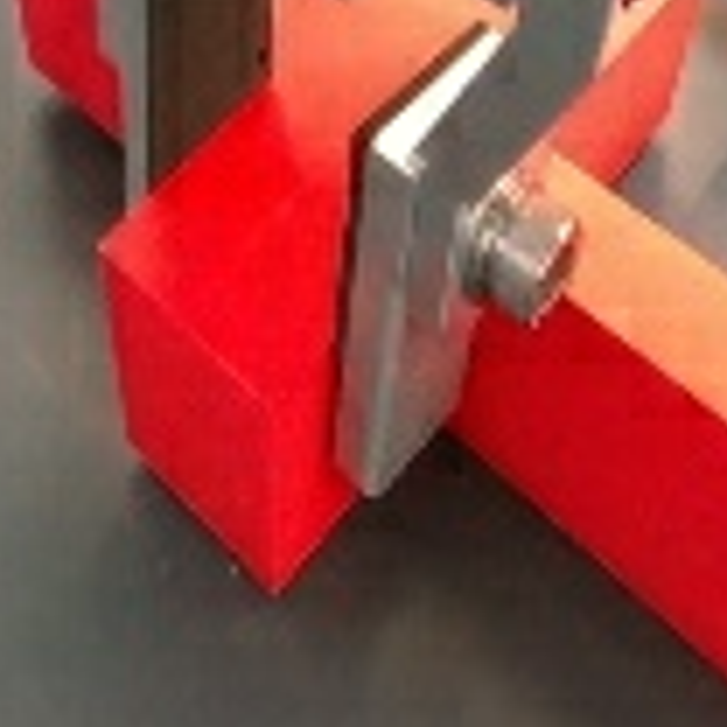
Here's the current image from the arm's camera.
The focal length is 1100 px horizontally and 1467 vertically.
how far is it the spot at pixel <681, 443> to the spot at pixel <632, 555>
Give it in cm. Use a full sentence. The straight-line distance between the spot at pixel <681, 443> and the spot at pixel <632, 555> is 1.5 cm.
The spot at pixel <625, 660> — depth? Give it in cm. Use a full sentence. In camera coordinates, the spot at pixel <625, 660> has a depth of 14.8 cm.
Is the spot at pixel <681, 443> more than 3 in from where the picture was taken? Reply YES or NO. YES.
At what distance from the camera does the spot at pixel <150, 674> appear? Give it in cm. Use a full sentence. Along the camera's viewing axis, the spot at pixel <150, 674> is 14.2 cm out.
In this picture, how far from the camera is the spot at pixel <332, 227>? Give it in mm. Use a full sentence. The distance between the lens and the spot at pixel <332, 227> is 150 mm.
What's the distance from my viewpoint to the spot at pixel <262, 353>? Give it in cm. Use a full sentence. Measured from the camera, the spot at pixel <262, 353> is 13.7 cm away.
